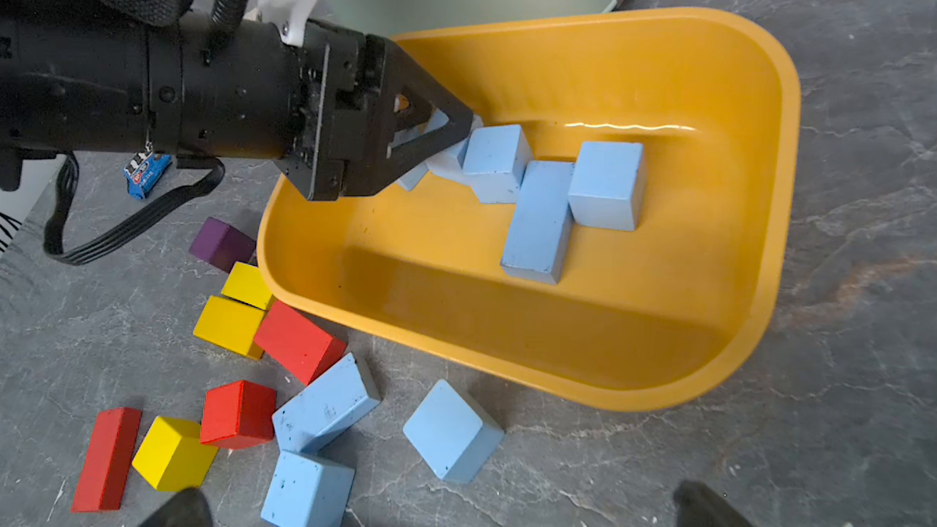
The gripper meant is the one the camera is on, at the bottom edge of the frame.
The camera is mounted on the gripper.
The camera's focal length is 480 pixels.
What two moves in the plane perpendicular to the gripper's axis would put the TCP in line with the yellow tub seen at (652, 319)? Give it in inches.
In the gripper frame, pointing the fingers straight at the yellow tub seen at (652, 319) calls for a shift of 3.8 in to the right and 1.7 in down.
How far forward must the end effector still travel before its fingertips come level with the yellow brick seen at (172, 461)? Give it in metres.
Roughly 0.131 m ahead of the tips.
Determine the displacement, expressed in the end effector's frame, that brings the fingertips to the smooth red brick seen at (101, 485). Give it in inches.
Move 8.8 in to the left, 7.4 in down and 5.8 in forward.
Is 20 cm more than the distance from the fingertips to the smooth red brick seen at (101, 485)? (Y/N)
N
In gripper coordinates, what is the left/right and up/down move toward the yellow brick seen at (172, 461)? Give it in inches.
The in-plane displacement from the gripper axis to the yellow brick seen at (172, 461) amounts to 6.2 in to the left and 5.8 in down.
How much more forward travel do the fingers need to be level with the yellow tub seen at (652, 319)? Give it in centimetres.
12.0 cm.
